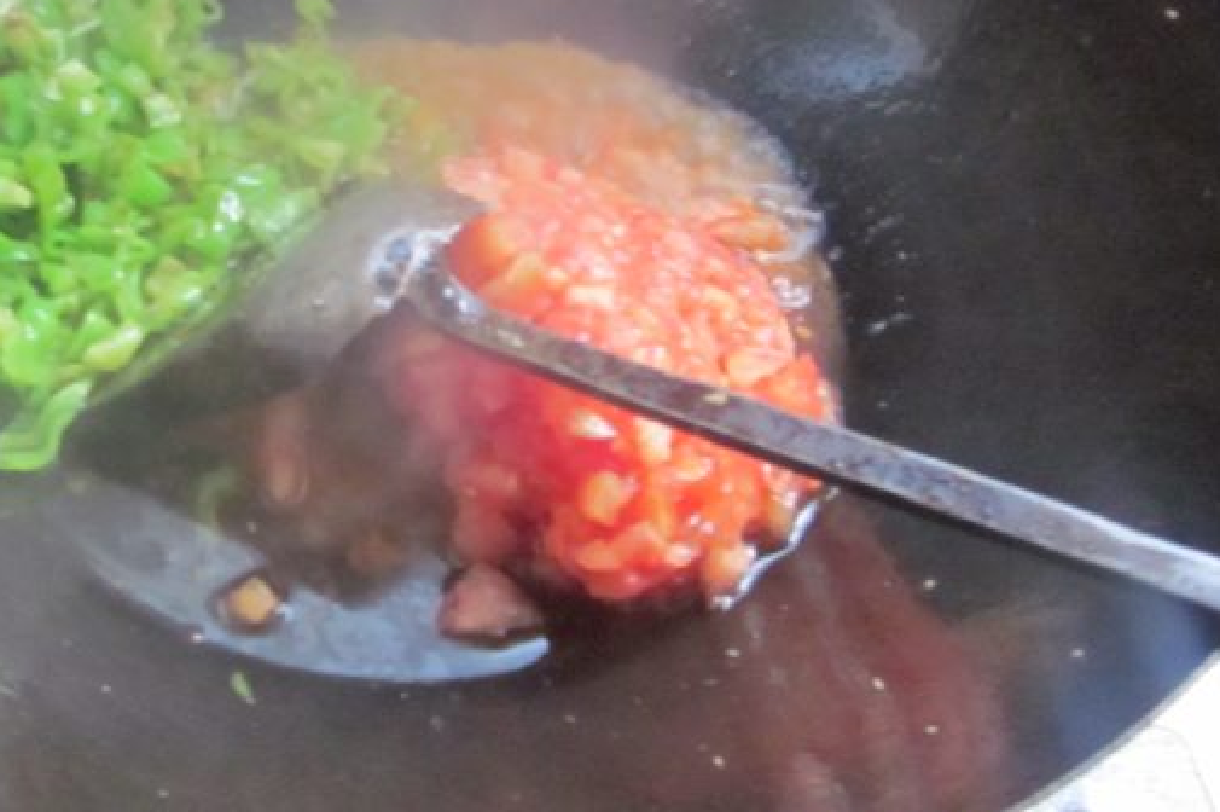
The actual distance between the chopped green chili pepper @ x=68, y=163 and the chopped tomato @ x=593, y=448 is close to 12.8 cm.
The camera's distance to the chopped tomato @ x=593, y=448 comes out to 45.3 cm.
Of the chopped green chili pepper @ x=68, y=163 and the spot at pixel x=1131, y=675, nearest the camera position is the spot at pixel x=1131, y=675.
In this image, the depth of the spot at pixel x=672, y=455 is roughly 45.3 cm.
